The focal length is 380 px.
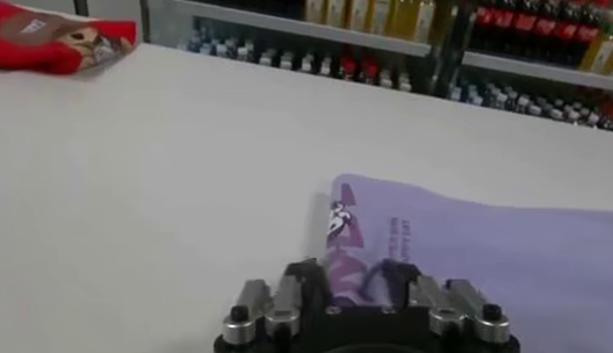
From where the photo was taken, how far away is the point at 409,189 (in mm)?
336

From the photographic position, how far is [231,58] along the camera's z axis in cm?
135.6

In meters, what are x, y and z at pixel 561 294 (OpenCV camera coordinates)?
(0.183, 0.085, 0.261)

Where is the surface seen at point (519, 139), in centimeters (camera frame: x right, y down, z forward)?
(28.3, -4.9, 49.0)

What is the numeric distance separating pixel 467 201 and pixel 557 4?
1217 mm

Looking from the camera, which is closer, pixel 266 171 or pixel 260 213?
pixel 260 213

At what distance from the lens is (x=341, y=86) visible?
21.89 inches

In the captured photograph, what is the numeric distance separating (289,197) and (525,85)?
60.51 inches

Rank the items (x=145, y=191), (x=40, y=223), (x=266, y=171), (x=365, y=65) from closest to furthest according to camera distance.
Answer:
(x=40, y=223) → (x=145, y=191) → (x=266, y=171) → (x=365, y=65)

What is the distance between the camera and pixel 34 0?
6.349 feet

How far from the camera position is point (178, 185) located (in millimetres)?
314

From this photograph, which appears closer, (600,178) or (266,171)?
(266,171)

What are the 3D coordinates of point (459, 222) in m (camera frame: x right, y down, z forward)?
(0.128, 0.038, 0.313)

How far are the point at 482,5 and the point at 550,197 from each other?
105.5 cm

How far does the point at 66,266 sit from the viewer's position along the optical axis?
234 millimetres

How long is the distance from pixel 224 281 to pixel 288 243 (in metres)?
0.054

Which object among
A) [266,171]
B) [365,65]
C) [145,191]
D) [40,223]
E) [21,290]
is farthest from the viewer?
[365,65]

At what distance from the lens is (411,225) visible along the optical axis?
29.9 centimetres

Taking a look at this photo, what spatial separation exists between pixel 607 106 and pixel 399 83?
0.807 meters

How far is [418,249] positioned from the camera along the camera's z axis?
28.1cm

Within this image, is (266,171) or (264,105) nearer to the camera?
(266,171)

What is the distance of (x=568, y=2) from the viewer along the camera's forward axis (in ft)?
3.884

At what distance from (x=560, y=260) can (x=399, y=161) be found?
16.9 cm
